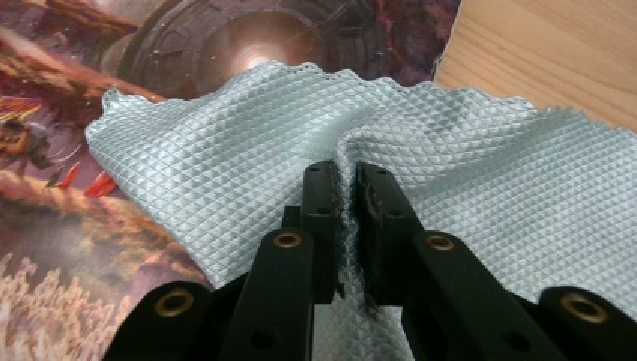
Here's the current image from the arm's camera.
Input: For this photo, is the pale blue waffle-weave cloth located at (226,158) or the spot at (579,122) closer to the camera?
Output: the pale blue waffle-weave cloth located at (226,158)
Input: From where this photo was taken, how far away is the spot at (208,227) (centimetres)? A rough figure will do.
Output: 9 centimetres
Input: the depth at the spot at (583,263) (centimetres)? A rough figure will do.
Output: 10 centimetres
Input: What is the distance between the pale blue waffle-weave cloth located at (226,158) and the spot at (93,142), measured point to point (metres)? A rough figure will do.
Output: 0.04 metres
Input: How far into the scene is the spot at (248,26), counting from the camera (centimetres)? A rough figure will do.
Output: 13 centimetres
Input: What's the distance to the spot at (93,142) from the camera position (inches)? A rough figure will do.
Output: 4 inches
